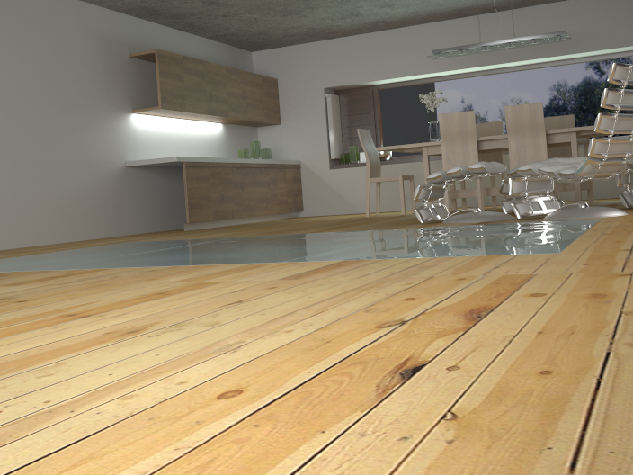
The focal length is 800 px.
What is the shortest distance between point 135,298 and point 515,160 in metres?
6.09

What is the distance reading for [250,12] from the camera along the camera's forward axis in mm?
9026

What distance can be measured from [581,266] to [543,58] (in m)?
8.13

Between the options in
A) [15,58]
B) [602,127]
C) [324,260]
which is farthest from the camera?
[15,58]

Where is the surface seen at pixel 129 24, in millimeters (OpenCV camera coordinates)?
(-2087, -2379, 8700)

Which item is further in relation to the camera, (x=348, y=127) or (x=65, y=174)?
(x=348, y=127)

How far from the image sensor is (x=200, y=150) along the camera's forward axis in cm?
1000

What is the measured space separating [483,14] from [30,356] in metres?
9.60

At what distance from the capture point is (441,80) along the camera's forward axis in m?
10.9

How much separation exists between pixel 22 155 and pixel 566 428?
694 cm

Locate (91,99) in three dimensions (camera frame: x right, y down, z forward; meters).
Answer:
(-2.32, -1.42, 8.03)

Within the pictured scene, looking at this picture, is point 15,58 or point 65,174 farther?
point 65,174

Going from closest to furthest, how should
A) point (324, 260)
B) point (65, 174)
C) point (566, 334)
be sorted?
point (566, 334)
point (324, 260)
point (65, 174)

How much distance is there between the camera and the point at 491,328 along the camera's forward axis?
4.89 feet

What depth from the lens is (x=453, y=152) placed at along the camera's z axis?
8149 millimetres

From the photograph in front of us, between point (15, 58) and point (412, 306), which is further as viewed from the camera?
point (15, 58)

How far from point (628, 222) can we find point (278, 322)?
3.34m

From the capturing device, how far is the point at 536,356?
4.04ft

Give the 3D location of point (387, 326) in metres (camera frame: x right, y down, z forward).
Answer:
(0.14, 0.17, 1.59)

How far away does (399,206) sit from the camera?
10.8 meters

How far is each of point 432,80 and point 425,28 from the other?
76 cm

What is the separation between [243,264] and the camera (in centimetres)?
337

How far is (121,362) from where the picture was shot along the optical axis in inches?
54.7
